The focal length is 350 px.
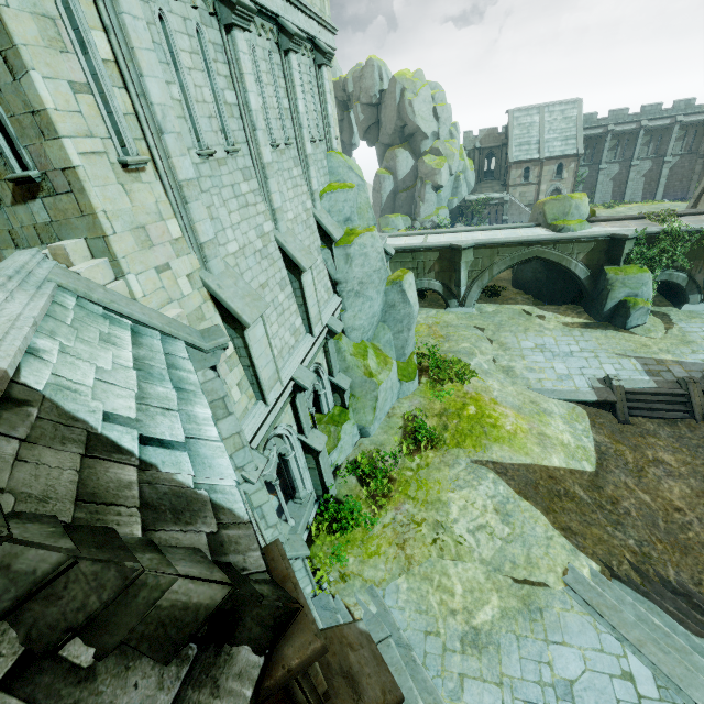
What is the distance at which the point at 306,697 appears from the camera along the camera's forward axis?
241 centimetres

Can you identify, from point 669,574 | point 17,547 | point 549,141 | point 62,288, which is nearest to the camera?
point 17,547

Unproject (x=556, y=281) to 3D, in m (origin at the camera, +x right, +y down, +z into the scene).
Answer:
(14.07, -4.89, 24.27)

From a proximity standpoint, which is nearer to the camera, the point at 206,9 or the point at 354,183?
the point at 206,9

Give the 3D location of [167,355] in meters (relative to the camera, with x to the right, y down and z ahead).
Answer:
(-2.49, 0.05, 4.75)

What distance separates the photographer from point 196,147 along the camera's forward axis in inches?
277

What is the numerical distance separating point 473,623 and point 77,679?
11.2 metres

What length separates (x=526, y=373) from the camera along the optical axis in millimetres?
18766

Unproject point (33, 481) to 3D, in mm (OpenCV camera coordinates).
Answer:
(-1747, 709, 1931)

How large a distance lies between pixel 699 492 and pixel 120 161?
1976 centimetres

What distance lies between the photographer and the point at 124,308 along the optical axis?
16.3 ft

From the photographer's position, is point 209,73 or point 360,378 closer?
point 209,73

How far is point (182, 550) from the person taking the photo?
81.7 inches

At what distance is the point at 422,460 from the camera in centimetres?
1377

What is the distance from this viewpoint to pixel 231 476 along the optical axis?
3.03m

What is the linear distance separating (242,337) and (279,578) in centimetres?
598

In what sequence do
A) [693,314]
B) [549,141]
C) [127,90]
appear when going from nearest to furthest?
[127,90], [693,314], [549,141]

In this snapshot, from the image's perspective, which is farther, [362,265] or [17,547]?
[362,265]

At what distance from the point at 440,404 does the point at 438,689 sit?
9572mm

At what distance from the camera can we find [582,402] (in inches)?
657

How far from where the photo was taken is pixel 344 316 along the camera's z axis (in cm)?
1434

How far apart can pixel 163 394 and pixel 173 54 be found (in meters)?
6.73

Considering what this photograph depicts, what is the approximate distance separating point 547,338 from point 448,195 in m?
36.1
